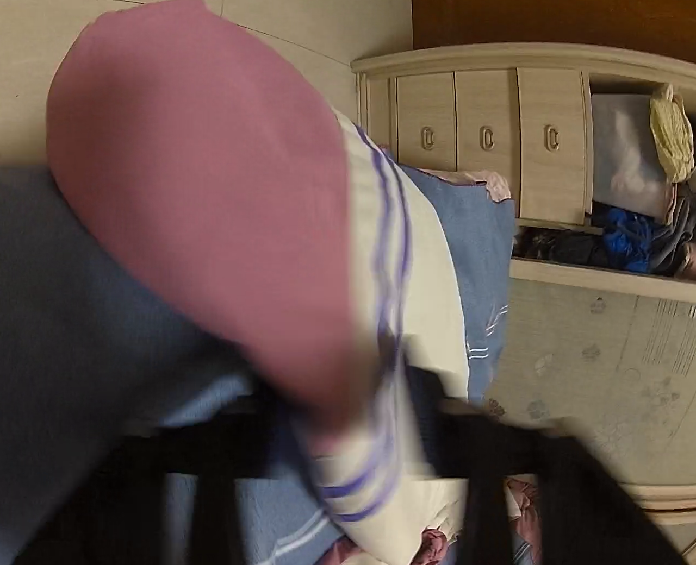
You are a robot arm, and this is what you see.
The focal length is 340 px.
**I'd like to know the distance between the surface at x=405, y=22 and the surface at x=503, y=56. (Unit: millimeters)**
Looks like 710 mm.

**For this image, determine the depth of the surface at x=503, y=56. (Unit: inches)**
About 26.3 in from the camera.

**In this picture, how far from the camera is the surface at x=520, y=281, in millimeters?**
837 mm, roughly.

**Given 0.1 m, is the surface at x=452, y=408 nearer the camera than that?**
Yep.

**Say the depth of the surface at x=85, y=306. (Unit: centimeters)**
It's 6.6 cm away.

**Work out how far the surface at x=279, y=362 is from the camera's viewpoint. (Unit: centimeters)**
9.5 cm or so.

